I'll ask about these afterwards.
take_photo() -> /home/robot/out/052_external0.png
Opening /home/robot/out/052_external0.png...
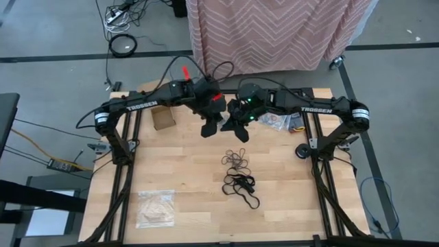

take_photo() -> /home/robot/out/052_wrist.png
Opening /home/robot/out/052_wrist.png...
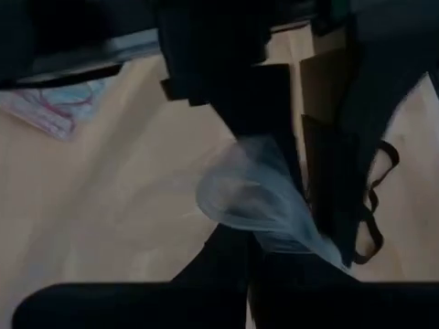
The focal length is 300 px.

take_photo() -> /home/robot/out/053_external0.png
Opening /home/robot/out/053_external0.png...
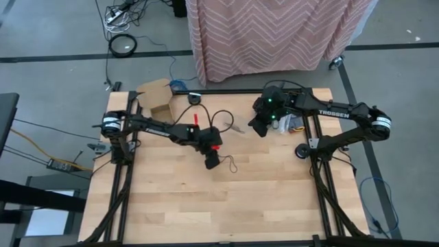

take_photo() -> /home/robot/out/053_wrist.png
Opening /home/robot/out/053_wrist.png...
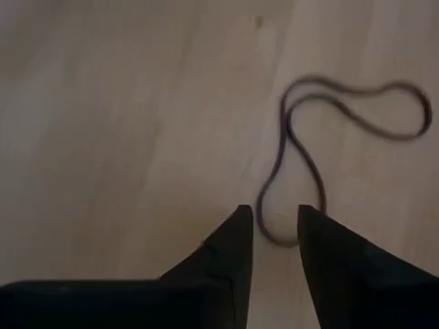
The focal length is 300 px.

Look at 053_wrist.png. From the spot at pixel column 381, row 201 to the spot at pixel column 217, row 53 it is 11.1 cm.
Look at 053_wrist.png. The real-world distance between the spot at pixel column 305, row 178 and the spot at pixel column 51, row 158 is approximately 11.1 cm.
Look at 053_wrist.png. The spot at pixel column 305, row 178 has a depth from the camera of 14.0 cm.
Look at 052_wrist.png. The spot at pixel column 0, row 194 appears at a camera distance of 32.0 cm.
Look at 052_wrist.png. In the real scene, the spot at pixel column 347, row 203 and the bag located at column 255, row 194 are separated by 2.8 cm, point to point.
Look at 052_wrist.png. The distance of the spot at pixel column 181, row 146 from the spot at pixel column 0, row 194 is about 20.8 cm.
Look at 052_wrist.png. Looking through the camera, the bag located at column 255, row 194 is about 8.6 cm away.
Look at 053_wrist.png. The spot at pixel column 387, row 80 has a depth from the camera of 15.5 cm.
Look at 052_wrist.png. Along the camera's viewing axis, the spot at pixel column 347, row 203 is 8.7 cm out.
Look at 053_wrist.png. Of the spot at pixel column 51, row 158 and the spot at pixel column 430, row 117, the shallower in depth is the spot at pixel column 51, row 158.
